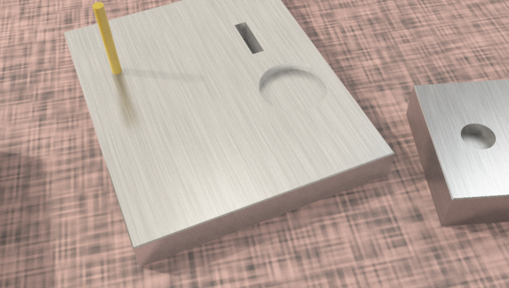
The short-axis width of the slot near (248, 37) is 0.6 cm.
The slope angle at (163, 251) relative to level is 90 degrees.
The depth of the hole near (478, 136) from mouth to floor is 0.6 cm.
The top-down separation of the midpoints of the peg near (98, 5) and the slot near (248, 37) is 6.6 cm.
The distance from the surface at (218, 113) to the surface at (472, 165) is 10.7 cm.
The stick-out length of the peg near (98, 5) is 3.8 cm.
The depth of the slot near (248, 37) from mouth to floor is 1.1 cm.
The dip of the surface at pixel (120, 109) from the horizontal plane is 0 degrees.
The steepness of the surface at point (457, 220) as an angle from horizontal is 90 degrees.
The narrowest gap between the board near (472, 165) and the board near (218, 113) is 1.5 cm.
